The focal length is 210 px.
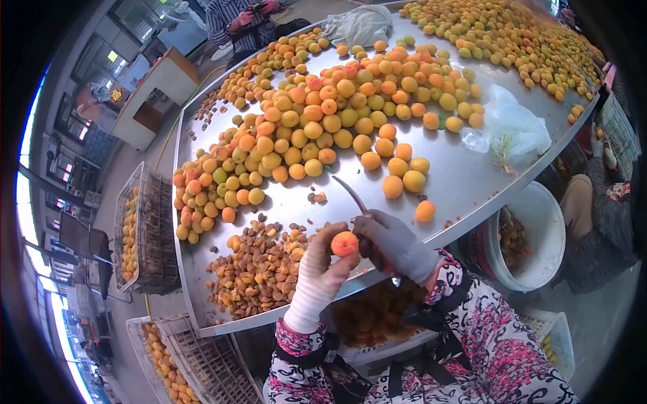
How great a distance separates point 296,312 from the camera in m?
0.269

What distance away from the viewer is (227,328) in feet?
1.279

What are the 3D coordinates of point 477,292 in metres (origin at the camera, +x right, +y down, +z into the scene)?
(0.210, 0.124, 0.224)

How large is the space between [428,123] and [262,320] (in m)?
0.585

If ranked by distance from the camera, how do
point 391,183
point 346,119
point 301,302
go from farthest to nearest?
point 346,119, point 391,183, point 301,302

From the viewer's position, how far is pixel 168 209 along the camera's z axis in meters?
0.695

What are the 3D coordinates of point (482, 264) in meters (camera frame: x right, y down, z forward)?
(0.456, 0.176, 0.487)

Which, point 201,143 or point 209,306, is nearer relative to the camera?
point 209,306

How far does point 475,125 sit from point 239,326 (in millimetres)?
754

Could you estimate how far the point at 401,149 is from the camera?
43.3 centimetres

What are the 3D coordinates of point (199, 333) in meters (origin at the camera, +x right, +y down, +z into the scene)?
(-0.374, 0.356, 0.410)

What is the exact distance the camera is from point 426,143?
46.7 centimetres

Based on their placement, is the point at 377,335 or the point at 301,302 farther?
the point at 377,335

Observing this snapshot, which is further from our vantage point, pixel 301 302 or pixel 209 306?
pixel 209 306

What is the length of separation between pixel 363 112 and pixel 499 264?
51.3 cm

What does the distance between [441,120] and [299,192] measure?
16.51 inches

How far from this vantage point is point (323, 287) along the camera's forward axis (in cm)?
26.2

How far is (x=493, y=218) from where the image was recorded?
1.308ft

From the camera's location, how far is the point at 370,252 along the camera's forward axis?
301mm

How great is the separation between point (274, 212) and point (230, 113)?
520mm

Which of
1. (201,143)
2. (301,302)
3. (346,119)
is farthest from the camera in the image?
(201,143)

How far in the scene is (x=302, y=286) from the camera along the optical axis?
269mm

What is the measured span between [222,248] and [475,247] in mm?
767
